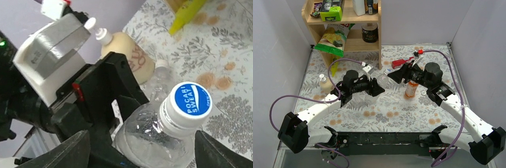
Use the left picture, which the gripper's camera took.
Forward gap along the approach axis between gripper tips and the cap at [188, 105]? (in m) 0.028
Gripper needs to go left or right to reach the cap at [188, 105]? right
